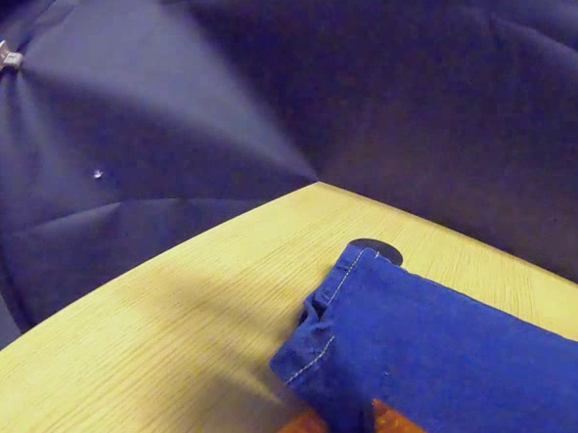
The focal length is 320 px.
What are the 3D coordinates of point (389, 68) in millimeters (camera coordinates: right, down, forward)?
(90, -174, 274)

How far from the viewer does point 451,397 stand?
5.06 inches

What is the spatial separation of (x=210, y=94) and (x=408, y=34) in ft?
0.792

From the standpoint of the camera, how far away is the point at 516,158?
9.81 inches

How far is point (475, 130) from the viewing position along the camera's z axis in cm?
26.1

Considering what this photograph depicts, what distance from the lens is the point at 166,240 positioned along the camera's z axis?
0.437m

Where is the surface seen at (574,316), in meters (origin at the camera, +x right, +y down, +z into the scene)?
(0.291, 0.105, 0.206)

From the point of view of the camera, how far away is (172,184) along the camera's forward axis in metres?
0.414

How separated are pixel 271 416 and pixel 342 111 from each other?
13.03 inches

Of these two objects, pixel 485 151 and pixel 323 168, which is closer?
pixel 485 151

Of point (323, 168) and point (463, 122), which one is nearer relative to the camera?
point (463, 122)

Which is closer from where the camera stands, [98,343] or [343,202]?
[98,343]

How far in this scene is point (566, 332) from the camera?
0.182 m

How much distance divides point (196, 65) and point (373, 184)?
28.9 centimetres

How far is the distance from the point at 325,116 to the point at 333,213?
13.1 centimetres

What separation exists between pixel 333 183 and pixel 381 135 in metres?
0.110

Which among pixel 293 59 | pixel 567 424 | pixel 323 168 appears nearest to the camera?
pixel 567 424

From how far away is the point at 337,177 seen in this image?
40.5 centimetres

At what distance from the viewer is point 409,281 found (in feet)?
0.716

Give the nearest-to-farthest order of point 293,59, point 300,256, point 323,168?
point 300,256 → point 293,59 → point 323,168

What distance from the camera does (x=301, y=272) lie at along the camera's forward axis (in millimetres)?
230

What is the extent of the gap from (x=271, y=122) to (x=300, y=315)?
288 millimetres

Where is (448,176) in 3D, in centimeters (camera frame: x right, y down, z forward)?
(17.2, -5.6, 31.2)
